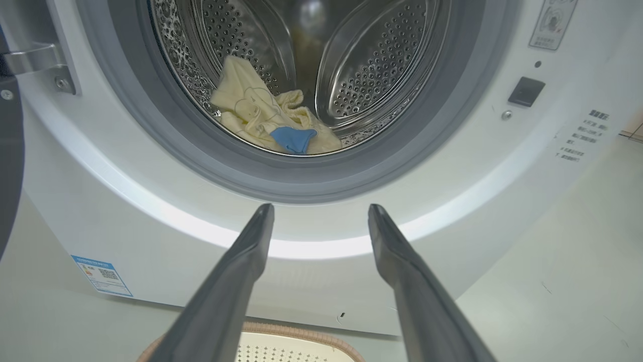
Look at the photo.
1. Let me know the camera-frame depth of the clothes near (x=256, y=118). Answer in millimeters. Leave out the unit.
383
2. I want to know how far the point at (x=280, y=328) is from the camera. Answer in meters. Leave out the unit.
0.331
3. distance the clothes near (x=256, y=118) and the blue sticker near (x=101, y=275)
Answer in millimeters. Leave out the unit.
360
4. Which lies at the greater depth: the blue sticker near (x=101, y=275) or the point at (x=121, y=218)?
blue sticker near (x=101, y=275)
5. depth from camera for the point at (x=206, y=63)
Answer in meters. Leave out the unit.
0.375
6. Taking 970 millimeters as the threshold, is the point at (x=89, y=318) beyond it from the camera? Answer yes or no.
no
